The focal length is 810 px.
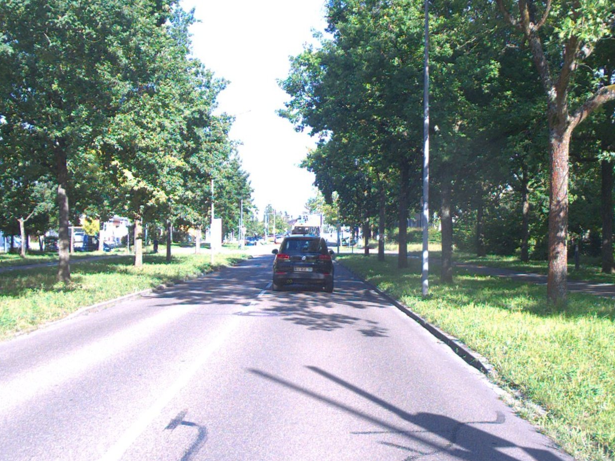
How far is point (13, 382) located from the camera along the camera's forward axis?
9148 millimetres

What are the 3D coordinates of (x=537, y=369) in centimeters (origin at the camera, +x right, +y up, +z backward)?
(264, -152, -912)

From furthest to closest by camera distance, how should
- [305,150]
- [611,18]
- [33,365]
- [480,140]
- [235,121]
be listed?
[305,150], [235,121], [480,140], [33,365], [611,18]

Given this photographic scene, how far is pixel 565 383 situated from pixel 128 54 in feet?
31.8

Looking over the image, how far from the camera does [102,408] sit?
7417mm

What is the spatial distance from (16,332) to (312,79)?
16161mm

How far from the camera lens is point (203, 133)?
37.3 meters

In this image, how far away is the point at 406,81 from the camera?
2253 cm

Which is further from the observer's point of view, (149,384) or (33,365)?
(33,365)

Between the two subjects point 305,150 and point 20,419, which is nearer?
point 20,419

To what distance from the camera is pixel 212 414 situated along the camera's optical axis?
7.18m

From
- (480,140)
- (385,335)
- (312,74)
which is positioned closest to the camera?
(385,335)

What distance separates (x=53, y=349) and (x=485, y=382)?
21.6ft

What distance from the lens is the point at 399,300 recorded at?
2062 centimetres

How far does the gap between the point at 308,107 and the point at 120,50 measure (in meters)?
14.0

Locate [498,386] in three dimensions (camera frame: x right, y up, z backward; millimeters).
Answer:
(2133, -1669, -8935)

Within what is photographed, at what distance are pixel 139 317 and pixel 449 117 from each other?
34.1 feet

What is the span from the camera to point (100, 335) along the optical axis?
13814mm

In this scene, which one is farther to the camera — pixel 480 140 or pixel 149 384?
pixel 480 140

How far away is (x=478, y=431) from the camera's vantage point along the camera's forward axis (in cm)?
673

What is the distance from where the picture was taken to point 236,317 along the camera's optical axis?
54.0ft

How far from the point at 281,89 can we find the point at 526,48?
476 inches

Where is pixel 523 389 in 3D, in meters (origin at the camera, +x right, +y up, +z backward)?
(2.28, -1.60, -8.40)
